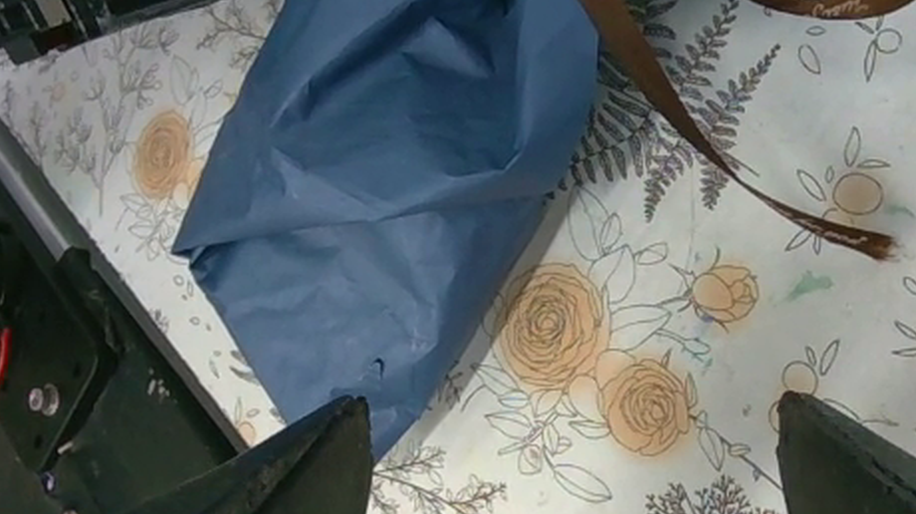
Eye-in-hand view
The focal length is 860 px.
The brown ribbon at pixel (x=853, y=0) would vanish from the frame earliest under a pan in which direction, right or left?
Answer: left
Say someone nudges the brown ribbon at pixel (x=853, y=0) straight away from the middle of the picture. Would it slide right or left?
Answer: right
